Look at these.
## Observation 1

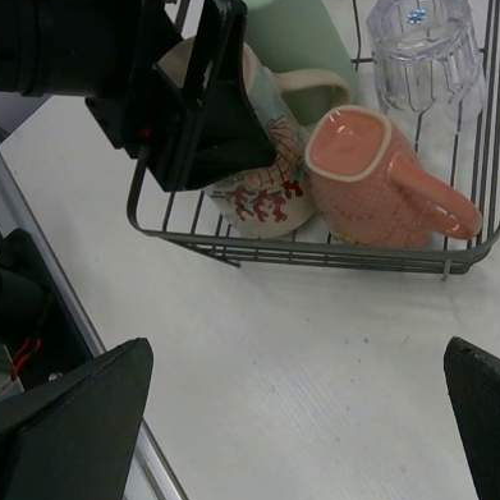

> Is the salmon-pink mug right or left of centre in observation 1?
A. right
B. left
A
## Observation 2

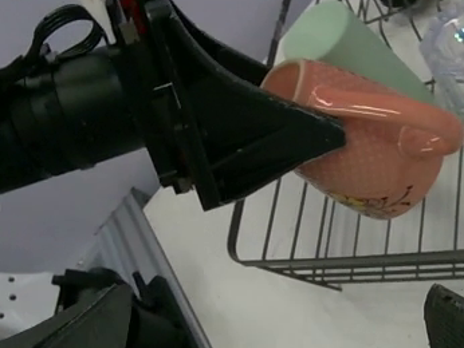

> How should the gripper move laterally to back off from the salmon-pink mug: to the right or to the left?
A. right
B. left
B
